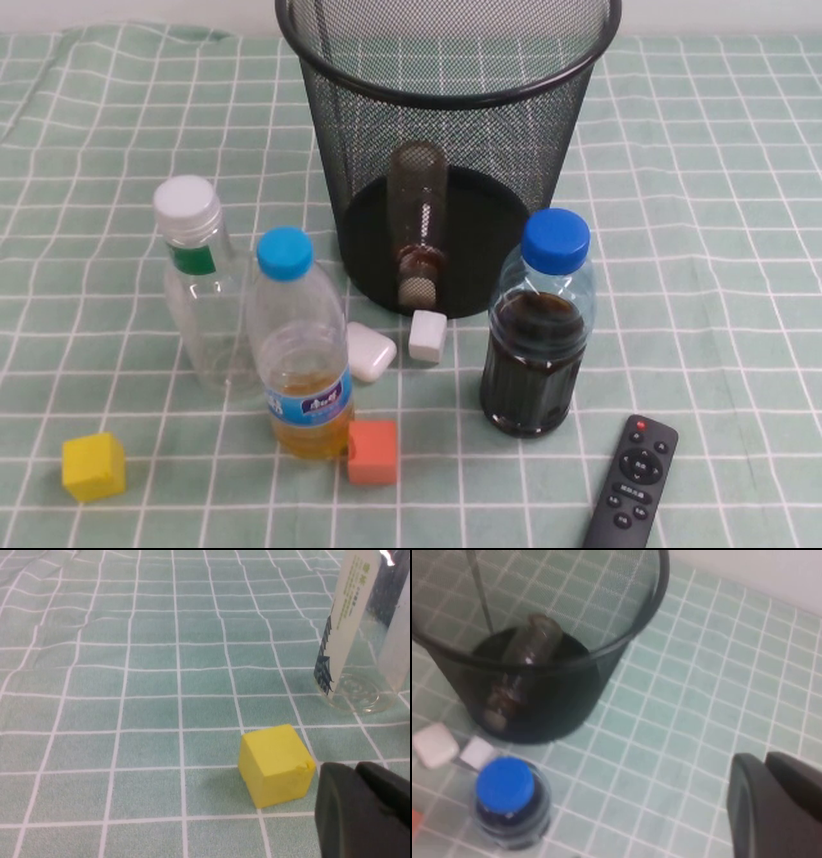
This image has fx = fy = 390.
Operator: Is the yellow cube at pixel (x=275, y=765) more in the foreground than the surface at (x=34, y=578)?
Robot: yep
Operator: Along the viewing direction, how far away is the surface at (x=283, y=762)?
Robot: around 22.9 centimeters
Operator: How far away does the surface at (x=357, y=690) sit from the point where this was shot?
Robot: around 33.7 centimeters
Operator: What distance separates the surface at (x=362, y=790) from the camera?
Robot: around 9.1 centimeters
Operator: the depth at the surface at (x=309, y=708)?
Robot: around 32.1 centimeters
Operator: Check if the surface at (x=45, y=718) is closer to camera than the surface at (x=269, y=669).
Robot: yep
